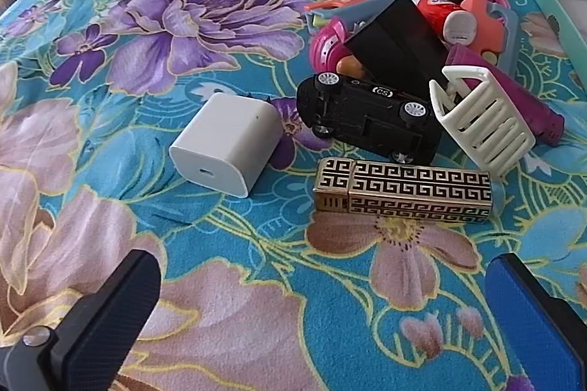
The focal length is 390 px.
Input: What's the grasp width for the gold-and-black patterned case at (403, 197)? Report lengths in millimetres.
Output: 23 millimetres.
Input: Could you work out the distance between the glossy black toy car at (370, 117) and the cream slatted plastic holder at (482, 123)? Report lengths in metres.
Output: 0.052 metres.
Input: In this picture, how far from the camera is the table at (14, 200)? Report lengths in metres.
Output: 0.185 metres.
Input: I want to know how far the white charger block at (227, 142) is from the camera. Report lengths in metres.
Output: 0.172 metres.
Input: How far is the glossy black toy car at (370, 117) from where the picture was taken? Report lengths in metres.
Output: 0.181 metres.
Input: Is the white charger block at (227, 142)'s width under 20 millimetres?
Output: No.
